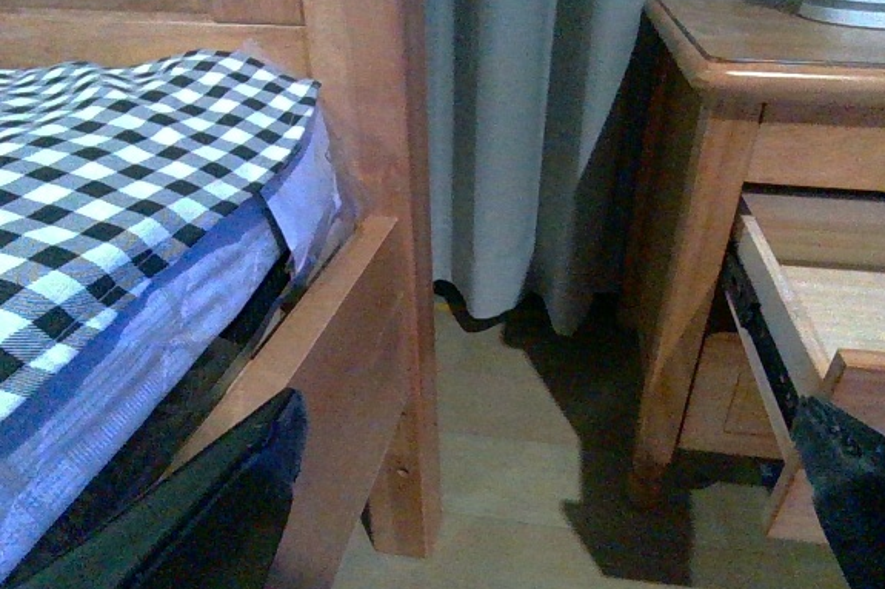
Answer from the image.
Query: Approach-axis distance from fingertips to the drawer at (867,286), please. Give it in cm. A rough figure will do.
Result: around 29cm
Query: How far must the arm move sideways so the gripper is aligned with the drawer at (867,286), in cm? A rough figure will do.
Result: right by 25cm
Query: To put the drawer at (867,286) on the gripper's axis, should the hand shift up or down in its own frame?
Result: down
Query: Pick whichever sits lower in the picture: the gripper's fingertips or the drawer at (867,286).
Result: the gripper's fingertips
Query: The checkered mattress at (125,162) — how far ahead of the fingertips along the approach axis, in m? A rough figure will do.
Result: around 0.17m
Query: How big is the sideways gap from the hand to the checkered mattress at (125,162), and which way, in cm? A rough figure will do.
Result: left by 16cm
